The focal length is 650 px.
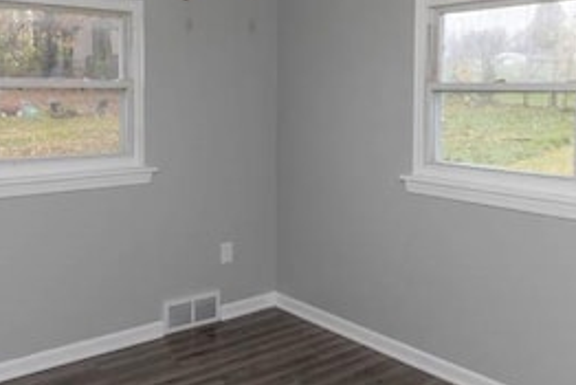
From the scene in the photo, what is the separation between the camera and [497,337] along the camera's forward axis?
3.39 metres

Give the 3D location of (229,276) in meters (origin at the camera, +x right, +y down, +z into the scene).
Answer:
(-0.39, 0.54, 4.51)

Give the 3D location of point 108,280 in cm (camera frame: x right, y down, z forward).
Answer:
(-105, 50, 394)

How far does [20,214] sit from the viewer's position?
3554 millimetres

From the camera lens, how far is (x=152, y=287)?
13.6 ft

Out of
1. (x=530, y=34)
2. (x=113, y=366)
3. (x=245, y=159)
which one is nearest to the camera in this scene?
(x=530, y=34)

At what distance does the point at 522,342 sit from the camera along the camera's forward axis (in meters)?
3.28

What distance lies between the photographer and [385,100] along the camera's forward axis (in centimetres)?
381

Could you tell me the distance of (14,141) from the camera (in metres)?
3.56

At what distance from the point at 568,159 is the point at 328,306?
1.89m

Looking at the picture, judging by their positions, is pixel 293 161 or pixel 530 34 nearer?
pixel 530 34

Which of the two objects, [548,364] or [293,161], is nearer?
[548,364]

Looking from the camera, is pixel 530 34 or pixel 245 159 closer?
pixel 530 34

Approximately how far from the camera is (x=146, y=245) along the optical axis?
13.3 feet

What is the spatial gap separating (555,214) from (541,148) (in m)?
0.34

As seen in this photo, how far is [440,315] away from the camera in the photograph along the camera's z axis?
3654mm

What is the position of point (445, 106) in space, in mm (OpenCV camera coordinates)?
(887, -493, 3640)

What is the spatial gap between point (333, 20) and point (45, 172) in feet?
6.37

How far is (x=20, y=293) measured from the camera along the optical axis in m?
3.62

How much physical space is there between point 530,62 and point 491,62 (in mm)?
235

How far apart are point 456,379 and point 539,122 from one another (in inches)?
56.4

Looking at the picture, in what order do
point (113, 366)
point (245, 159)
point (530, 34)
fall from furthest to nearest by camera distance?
point (245, 159)
point (113, 366)
point (530, 34)

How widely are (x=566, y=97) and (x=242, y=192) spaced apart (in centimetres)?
222
